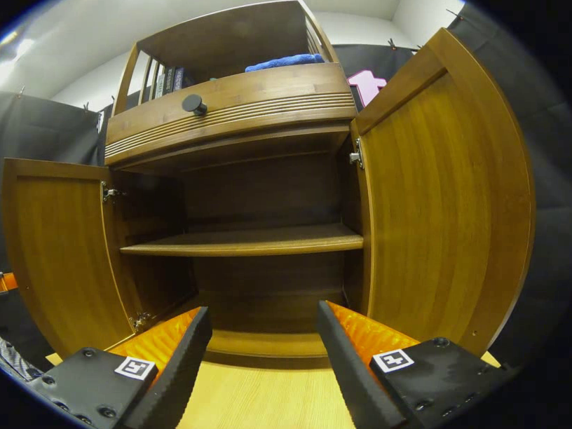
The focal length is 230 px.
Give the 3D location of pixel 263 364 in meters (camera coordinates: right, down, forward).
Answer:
(-0.039, 0.428, 0.442)

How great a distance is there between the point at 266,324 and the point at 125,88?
910 mm

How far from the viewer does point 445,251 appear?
6.06 inches

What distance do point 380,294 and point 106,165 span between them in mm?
652

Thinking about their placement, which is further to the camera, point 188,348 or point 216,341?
point 216,341

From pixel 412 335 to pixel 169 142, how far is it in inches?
20.89

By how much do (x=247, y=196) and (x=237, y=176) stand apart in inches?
3.36

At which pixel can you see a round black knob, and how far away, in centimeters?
(193, 103), 34.4 centimeters

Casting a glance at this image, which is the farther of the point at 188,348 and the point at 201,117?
the point at 201,117

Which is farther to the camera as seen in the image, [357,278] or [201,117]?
[357,278]

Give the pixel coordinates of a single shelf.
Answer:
(241, 240)

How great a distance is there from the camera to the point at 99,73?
0.923m

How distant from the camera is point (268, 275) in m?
0.759

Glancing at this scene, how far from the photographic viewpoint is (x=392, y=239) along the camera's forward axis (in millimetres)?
272

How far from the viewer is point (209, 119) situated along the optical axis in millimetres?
378

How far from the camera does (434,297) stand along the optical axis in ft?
0.531

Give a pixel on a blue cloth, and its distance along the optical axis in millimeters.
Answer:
(283, 62), 389 millimeters

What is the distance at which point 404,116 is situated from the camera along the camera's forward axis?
0.187m

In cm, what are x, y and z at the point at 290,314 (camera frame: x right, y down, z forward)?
(2.1, 33.3, 60.3)

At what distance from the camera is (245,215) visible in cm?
73.0
